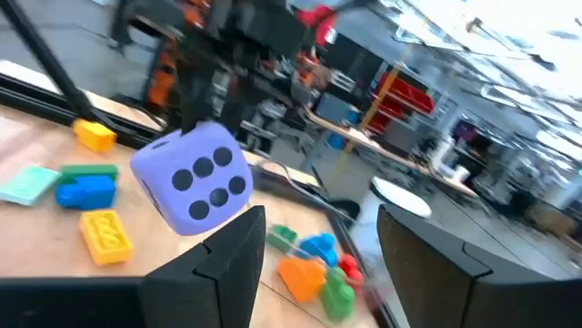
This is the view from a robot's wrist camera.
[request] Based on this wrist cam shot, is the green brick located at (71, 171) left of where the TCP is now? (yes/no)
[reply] Yes.
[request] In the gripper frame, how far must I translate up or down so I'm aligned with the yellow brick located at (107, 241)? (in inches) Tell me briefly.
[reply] Move 5.3 in down.
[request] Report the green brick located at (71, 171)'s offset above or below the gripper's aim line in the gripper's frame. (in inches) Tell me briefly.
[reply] Move the gripper 3.2 in down.
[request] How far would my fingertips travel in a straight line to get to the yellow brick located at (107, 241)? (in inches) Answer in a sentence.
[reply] Measured from the fingertips, the yellow brick located at (107, 241) is 11.9 in away.
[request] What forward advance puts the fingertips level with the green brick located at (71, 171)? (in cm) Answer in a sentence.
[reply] For the fingertips to be even with the green brick located at (71, 171), the arm must advance 24.3 cm.
